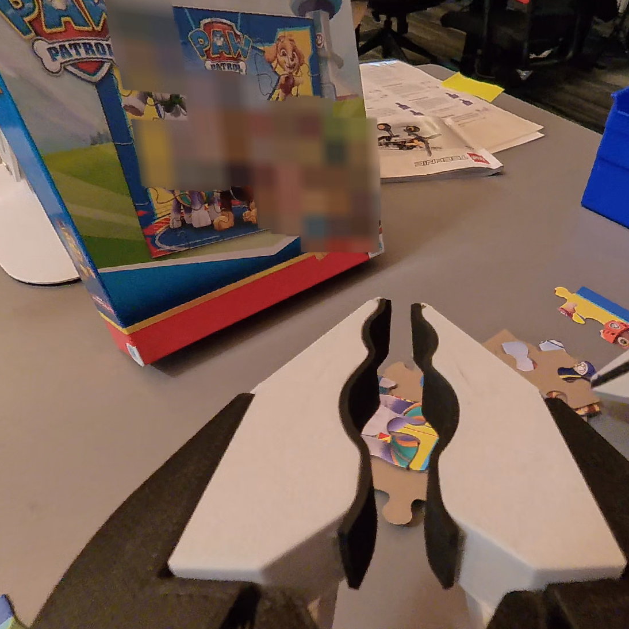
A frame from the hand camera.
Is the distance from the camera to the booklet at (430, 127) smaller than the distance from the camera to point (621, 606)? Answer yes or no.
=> no
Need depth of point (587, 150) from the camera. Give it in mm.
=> It's 542 millimeters away.
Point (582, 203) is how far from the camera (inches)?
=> Point (582, 203) sits about 17.1 inches away.
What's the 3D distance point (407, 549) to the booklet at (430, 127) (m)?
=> Best guess: 0.470 meters.
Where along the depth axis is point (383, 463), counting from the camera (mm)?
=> Somewhere near 224 millimeters.
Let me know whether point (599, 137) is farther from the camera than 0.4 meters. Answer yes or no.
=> yes
